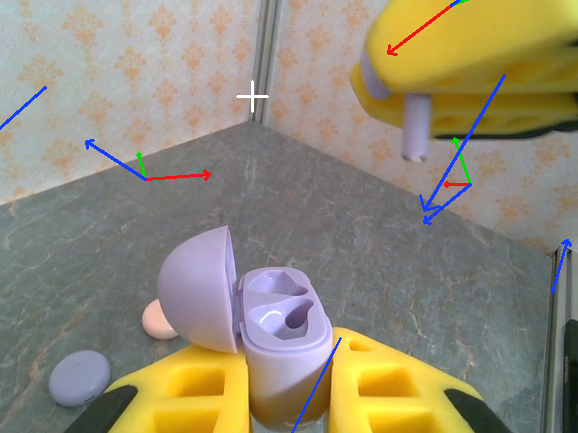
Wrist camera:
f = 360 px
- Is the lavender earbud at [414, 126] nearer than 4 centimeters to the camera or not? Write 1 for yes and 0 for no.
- 0
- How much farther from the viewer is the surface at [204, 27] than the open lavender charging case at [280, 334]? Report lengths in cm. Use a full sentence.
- From the viewpoint, the surface at [204, 27] is farther than the open lavender charging case at [280, 334] by approximately 60.9 centimeters.
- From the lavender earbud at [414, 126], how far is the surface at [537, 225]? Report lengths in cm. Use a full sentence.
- The surface at [537, 225] lies at a distance from the lavender earbud at [414, 126] of about 74.1 centimeters.
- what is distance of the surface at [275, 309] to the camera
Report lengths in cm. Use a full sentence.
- The surface at [275, 309] sits 8.3 centimeters from the camera.
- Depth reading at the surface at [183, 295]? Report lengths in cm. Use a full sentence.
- By my estimate, the surface at [183, 295] is 7.1 centimeters from the camera.
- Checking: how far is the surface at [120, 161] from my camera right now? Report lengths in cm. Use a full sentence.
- Measured from the camera, the surface at [120, 161] is 67.1 centimeters away.
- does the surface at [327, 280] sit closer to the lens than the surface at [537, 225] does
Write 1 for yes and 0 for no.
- 1
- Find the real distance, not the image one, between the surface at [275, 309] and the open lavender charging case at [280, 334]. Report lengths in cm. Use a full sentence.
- The open lavender charging case at [280, 334] lies at a distance from the surface at [275, 309] of about 0.6 centimeters.
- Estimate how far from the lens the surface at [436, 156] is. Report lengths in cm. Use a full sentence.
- The camera is separated from the surface at [436, 156] by 72.5 centimeters.
